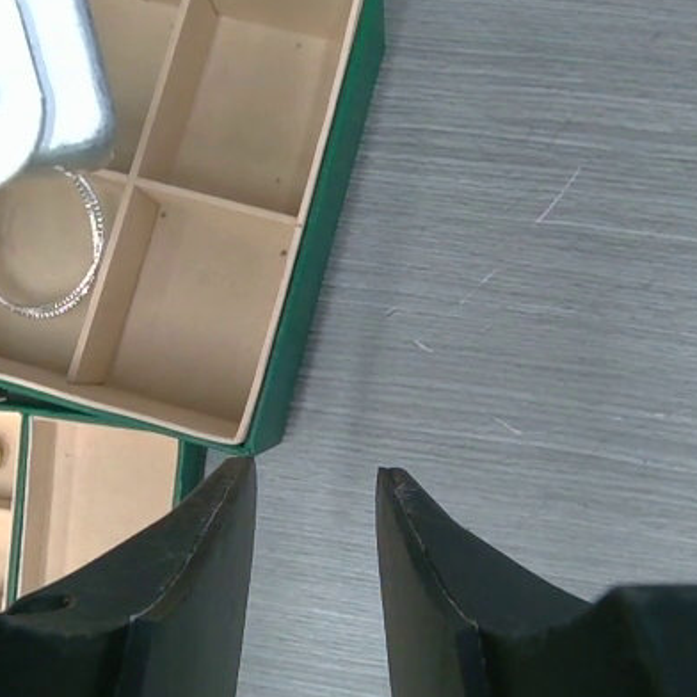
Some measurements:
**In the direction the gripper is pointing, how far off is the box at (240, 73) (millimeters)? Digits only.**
204

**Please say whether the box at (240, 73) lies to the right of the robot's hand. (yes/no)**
no

